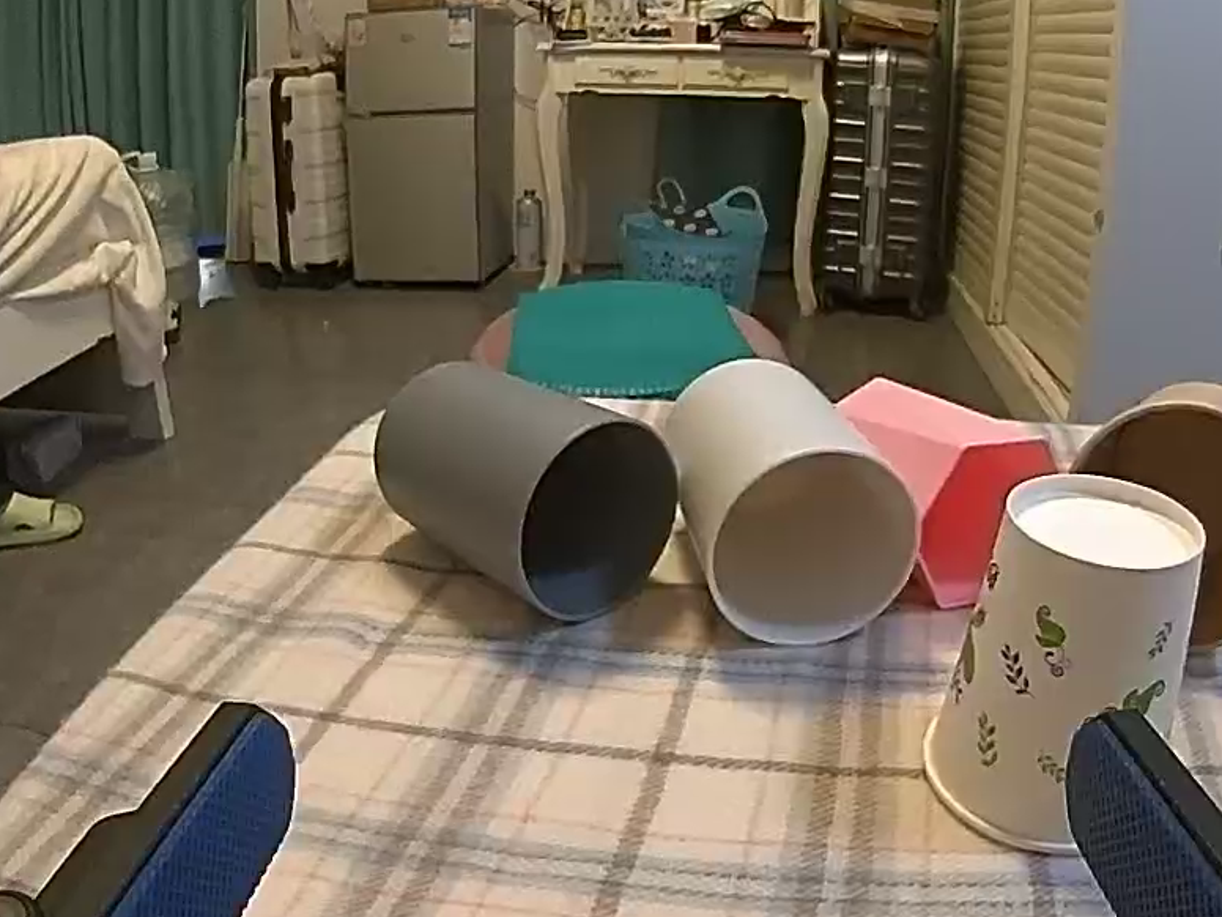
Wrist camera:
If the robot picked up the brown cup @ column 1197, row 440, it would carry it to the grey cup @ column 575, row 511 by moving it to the left in the frame.
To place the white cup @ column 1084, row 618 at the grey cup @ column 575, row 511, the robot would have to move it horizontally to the left in the image.
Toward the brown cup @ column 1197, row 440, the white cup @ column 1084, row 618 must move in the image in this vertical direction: up.
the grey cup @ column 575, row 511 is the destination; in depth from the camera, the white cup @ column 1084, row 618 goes farther
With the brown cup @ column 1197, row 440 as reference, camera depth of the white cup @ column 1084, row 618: closer.
